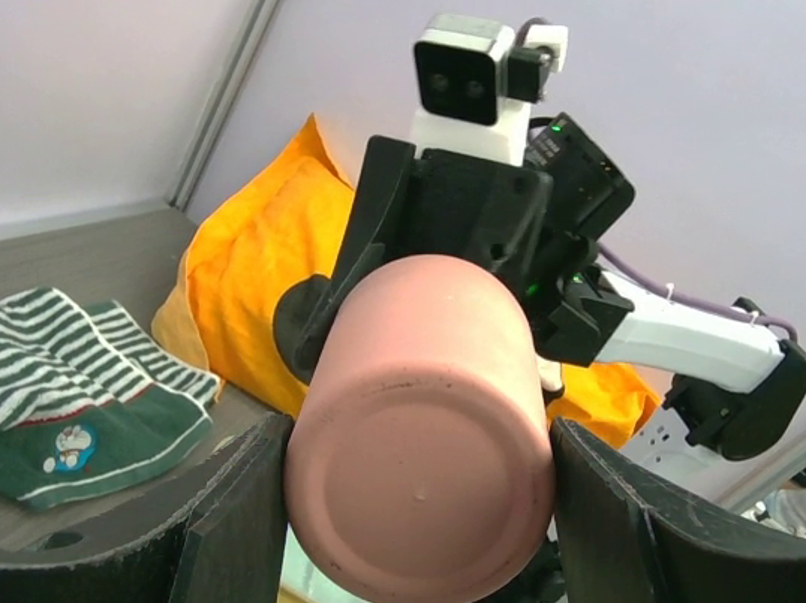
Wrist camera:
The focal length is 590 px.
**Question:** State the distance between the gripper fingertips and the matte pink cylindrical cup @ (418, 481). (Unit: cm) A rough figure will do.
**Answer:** Approximately 2 cm

